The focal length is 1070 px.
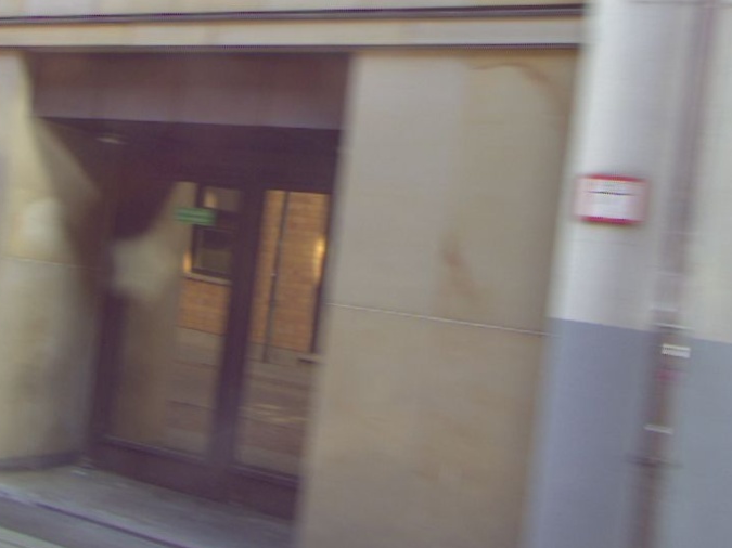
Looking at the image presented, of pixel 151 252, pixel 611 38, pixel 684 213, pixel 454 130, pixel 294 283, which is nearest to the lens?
pixel 684 213

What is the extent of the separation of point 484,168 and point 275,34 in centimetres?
140

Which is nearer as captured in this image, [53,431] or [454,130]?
[454,130]

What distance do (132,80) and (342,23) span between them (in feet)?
4.99

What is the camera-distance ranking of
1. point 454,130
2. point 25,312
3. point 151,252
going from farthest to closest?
point 151,252
point 25,312
point 454,130

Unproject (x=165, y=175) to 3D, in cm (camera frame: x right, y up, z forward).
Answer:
(-141, 66, 740)

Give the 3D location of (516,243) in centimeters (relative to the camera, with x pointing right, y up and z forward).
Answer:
(69, 14, 512)

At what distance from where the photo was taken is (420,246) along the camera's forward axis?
5.31 m

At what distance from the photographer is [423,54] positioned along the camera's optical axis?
5.39 m

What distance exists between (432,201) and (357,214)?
422 mm

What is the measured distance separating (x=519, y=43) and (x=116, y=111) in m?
2.59

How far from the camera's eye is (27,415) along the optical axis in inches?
274

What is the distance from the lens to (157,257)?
8006mm

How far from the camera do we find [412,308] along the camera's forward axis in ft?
17.5

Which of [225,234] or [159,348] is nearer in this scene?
[225,234]

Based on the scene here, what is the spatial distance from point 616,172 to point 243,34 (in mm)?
2158

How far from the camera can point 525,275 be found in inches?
200

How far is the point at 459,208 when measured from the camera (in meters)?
5.23

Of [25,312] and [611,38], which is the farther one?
[25,312]

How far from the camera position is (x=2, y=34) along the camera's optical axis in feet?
21.9

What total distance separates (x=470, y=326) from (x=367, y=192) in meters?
0.86

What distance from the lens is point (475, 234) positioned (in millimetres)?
5206

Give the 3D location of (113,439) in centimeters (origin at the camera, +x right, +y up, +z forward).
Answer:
(-178, -112, 737)
